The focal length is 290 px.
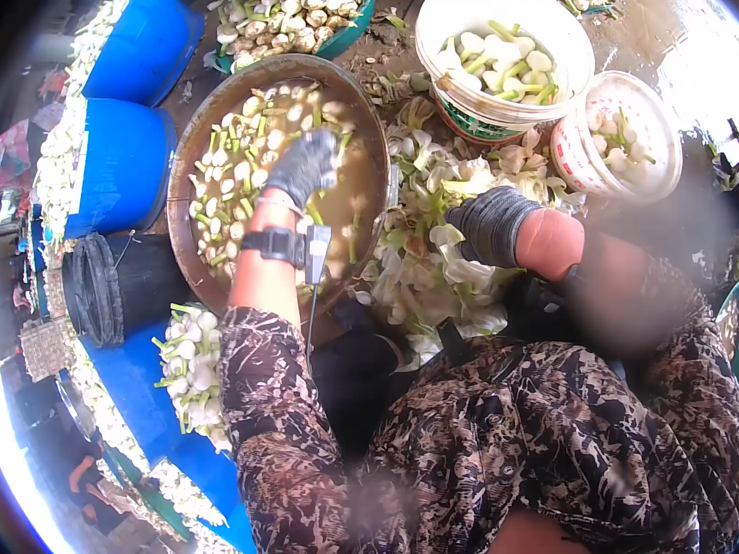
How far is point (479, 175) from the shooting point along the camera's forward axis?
1.569ft

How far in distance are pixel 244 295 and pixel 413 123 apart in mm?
557

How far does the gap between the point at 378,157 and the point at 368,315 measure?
0.377 meters

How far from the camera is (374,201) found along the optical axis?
0.543 m

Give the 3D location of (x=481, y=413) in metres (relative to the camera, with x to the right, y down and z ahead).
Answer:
(0.093, 0.116, 0.206)

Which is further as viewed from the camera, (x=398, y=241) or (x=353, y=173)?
(x=398, y=241)

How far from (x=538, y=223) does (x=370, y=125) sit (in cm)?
41.0

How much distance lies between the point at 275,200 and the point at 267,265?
0.230 feet

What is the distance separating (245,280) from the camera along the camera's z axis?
0.899ft

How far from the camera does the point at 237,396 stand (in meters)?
0.239

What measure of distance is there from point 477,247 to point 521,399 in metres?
0.164

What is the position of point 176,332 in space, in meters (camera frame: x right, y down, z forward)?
(-0.552, 0.151, 0.662)

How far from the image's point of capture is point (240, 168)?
61.1 centimetres

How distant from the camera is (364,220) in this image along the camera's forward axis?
55.4 cm

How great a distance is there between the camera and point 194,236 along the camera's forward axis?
0.696m

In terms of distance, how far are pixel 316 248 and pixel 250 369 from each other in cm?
15.0

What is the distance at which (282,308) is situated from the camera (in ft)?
1.006

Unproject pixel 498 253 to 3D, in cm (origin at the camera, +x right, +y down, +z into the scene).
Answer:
(12.9, -2.5, 26.5)

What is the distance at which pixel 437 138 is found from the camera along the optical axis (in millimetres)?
611
